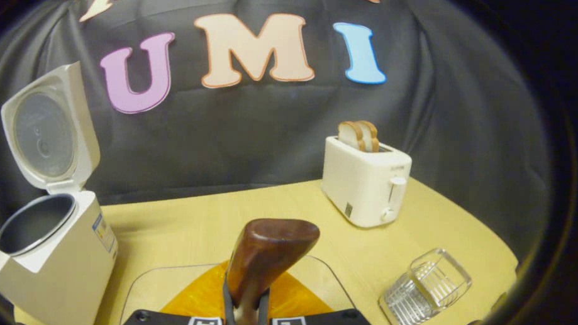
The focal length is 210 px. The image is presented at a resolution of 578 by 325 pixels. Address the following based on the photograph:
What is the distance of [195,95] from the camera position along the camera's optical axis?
0.521 metres

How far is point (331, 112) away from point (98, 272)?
2.432 ft

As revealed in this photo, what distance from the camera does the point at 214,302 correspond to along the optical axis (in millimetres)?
68

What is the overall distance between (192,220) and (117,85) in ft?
1.832

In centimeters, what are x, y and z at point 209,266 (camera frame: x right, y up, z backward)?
(-12.1, -19.1, -26.6)

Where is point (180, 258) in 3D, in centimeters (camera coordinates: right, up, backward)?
(-18.2, -18.7, -27.4)

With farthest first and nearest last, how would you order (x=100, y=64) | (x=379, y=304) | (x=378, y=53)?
(x=378, y=53) > (x=100, y=64) > (x=379, y=304)

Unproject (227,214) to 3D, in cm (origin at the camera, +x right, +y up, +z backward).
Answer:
(-13.8, -13.5, -43.1)

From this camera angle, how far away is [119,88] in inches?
17.29

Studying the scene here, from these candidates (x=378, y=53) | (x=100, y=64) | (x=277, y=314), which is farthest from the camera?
(x=378, y=53)

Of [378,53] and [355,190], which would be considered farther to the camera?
[378,53]

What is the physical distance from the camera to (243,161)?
2.051 ft

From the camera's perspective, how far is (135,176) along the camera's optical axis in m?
0.536

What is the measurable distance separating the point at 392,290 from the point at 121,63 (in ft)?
2.955

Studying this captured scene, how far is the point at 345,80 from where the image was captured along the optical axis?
2.084 ft

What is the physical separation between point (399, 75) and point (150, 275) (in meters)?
1.006

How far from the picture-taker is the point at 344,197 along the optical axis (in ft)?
1.406

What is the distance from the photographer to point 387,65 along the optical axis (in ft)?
2.111

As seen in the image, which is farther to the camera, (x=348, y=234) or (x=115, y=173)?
(x=115, y=173)

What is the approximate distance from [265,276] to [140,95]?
663 millimetres

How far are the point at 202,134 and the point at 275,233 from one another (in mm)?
571

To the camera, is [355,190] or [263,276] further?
[355,190]

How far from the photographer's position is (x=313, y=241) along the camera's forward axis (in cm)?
6.9
